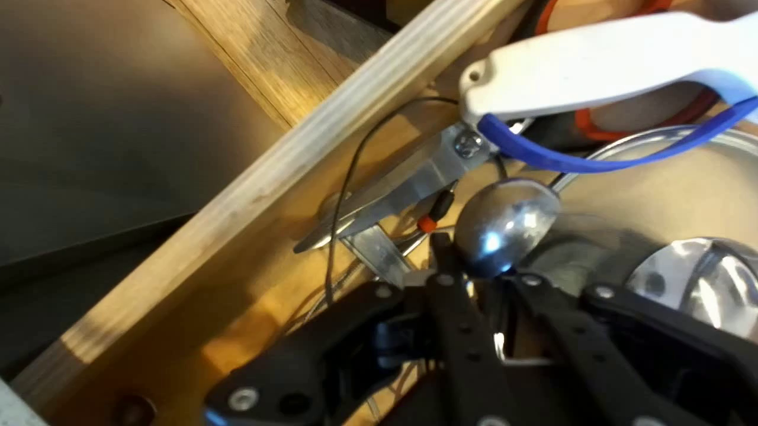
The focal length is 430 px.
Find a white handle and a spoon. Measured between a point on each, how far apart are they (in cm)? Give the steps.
White handle: at (577, 68), depth ≈ 17.1 cm
Spoon: at (509, 213), depth ≈ 13.3 cm
Gap across the image ≈ 6.8 cm
Depth gap = 17.1 − 13.3 = 3.8 cm
Total distance = √(gap across the image² + depth gap²) = √(6.8² + 3.8²) = 7.8 cm
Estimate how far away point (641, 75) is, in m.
0.17
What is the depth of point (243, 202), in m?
0.13
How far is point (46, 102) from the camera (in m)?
0.22
